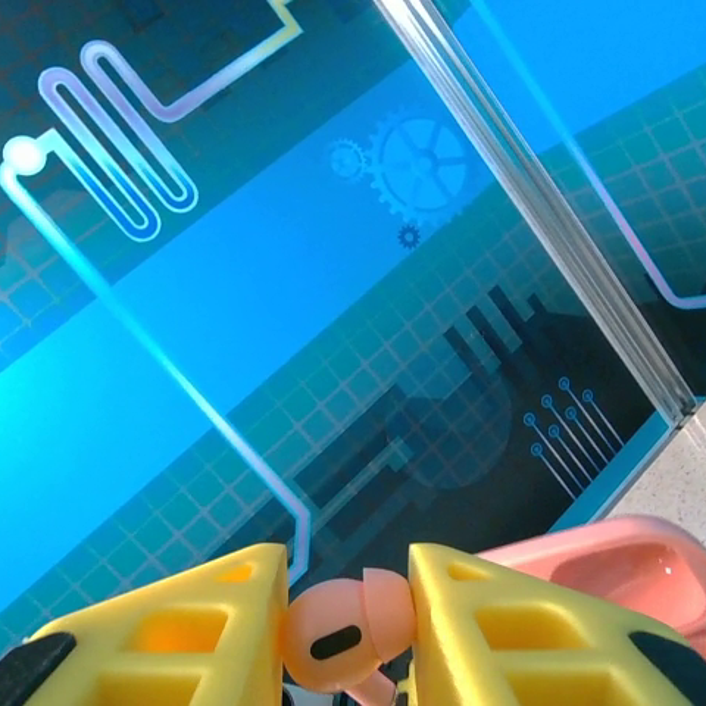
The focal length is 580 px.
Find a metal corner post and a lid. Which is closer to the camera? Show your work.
Metal corner post: at (416, 22), depth ≈ 71.3 cm
Lid: at (639, 562), depth ≈ 10.4 cm
Compare the depths: 10.4 < 71.3
Closer: lid
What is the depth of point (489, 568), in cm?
7.9
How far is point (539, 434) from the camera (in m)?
0.789
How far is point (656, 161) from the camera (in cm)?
62.1
